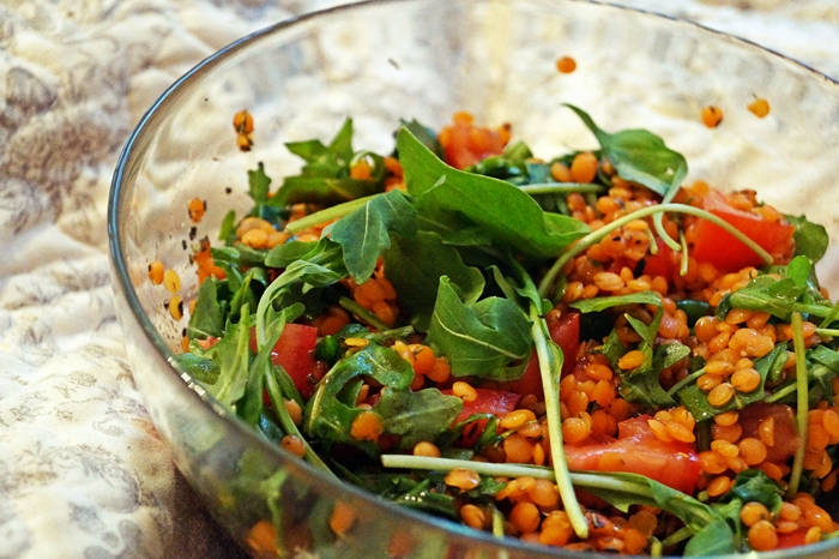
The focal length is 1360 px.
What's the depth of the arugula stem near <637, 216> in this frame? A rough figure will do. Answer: I'd estimate 27 cm.
